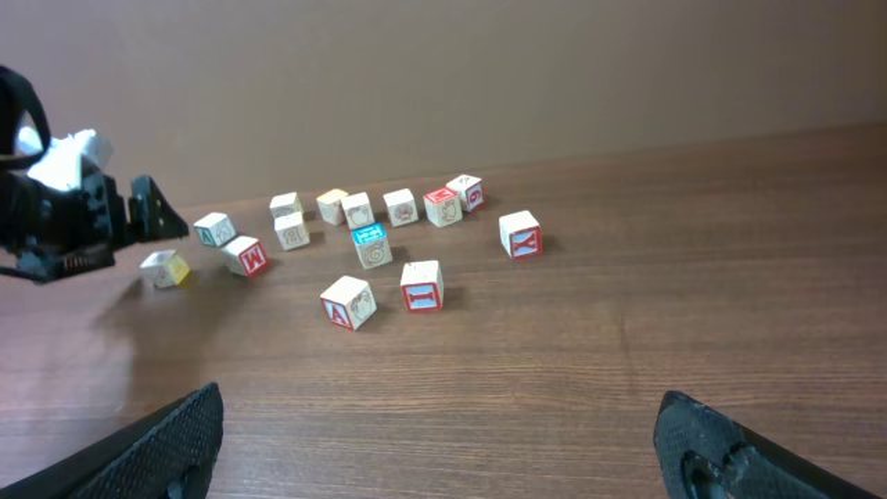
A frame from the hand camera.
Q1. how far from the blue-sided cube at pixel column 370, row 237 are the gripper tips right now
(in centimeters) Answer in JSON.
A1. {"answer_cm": 34.7}

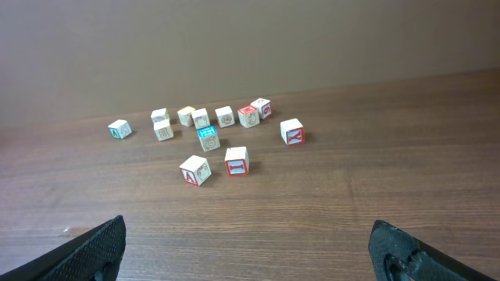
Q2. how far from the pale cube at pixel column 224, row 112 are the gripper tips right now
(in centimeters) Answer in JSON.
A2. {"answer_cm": 41.6}

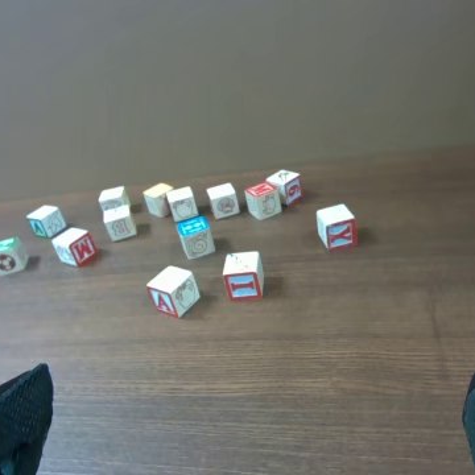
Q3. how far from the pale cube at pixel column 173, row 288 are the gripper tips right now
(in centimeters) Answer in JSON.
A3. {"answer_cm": 27.1}

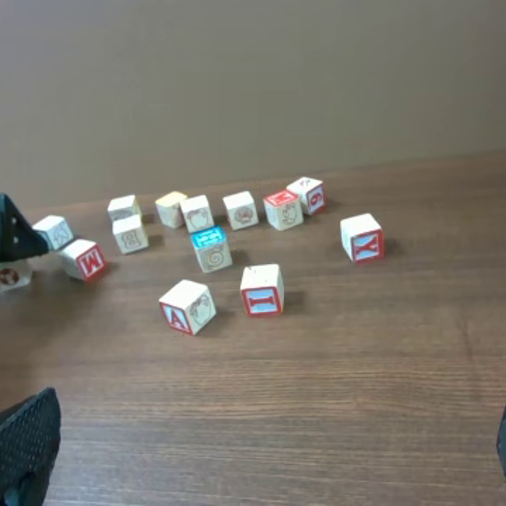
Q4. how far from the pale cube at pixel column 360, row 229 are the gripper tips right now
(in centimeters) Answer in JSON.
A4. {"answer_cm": 32.0}

